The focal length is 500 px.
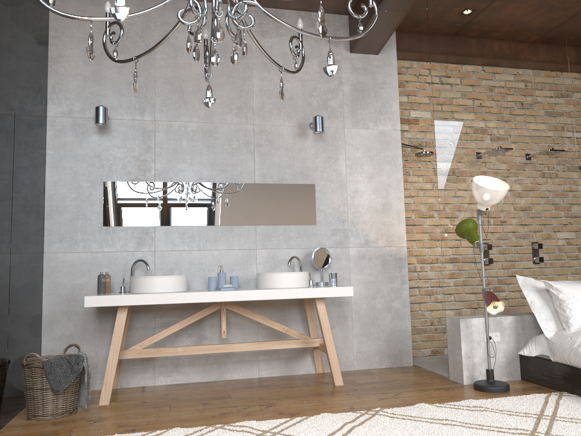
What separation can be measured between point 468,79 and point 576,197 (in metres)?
1.45

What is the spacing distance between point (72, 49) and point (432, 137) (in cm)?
362

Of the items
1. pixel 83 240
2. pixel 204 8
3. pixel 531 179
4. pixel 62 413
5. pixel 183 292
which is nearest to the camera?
pixel 204 8

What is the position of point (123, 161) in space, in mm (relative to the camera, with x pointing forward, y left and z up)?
(4268, 1417, 479)

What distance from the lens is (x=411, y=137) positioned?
5380mm

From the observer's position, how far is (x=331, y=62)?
229 cm

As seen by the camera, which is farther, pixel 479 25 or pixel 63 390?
pixel 479 25

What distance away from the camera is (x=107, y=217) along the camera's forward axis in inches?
165

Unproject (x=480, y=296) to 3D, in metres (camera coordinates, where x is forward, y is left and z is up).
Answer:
(4.19, -1.59, -0.65)

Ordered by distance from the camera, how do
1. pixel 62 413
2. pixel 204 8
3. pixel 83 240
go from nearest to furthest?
pixel 204 8 < pixel 62 413 < pixel 83 240

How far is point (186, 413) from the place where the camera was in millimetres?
3283

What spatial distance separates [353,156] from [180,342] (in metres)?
2.27

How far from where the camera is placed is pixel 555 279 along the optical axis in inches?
172

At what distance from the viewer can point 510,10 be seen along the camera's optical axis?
4.57 m

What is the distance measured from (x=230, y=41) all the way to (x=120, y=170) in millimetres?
1544

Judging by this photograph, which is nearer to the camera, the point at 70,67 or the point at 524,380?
the point at 524,380

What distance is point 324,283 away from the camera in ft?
14.4

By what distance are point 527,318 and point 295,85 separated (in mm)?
2837

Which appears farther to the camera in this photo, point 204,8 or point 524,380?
point 524,380

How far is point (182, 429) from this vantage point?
290cm

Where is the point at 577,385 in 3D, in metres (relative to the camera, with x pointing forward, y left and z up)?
(3.40, -1.94, -1.13)

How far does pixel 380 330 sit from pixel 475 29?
2.83 meters

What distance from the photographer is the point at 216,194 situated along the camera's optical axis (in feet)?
14.5
